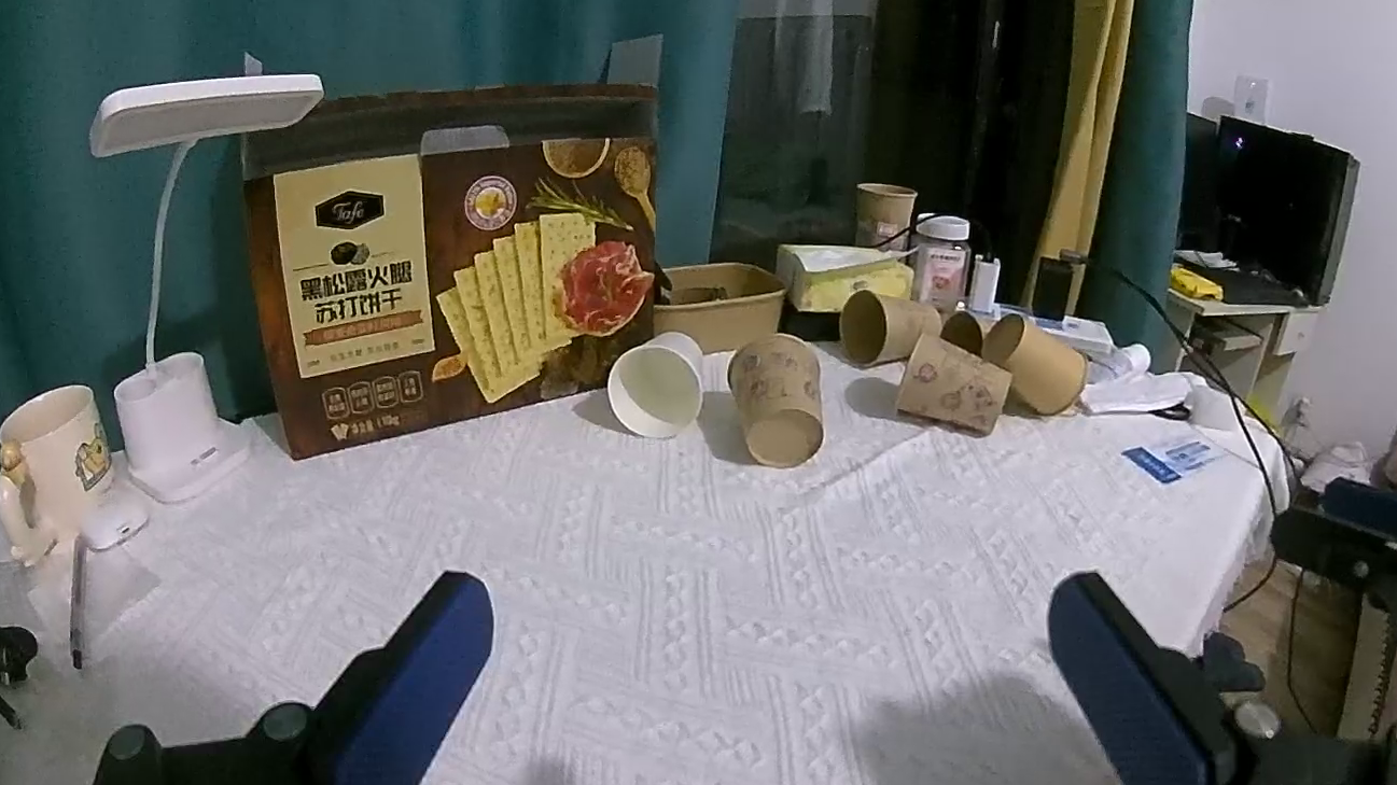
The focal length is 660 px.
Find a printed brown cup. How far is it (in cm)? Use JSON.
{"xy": [772, 373], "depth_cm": 47.9}
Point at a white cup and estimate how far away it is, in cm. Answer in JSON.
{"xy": [658, 377], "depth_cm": 49.4}
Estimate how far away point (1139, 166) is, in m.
1.025
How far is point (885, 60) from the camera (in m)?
1.293
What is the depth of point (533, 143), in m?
0.446
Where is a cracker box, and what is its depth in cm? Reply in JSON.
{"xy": [449, 255], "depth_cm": 43.9}
